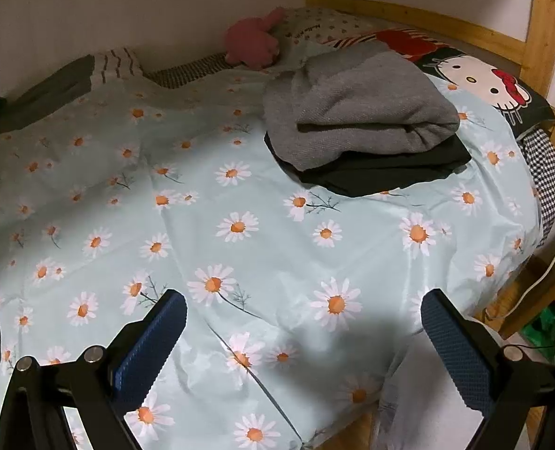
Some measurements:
Where in the image do you see the daisy bedspread, and how far from the camera (in mm)?

(215,231), 409 millimetres

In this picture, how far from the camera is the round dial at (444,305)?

There isn't a round dial in this view.

Is a folded dark garment in the frame? Return a boolean.

true

How far is it from point (248,390) over to point (417,161)?

About 386 millimetres apart.

